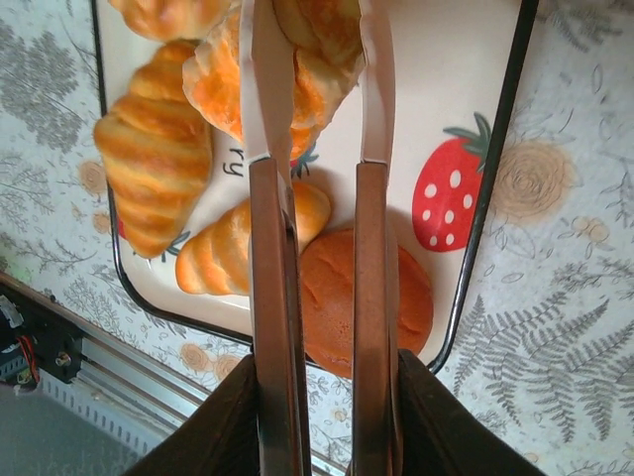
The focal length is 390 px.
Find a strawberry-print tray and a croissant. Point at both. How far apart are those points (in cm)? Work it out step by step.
Strawberry-print tray: pixel (454, 55), depth ≈ 20.1 cm
Croissant: pixel (153, 139), depth ≈ 23.2 cm
Difference in the image plane ≈ 17.5 cm
Depth difference = 23.2 − 20.1 = 3.1 cm
Straight-line distance = √(difference in the image plane² + depth difference²) = √(17.5² + 3.1²) = 17.8 cm
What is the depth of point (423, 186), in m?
0.227
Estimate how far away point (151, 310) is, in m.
0.318
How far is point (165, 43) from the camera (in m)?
0.240
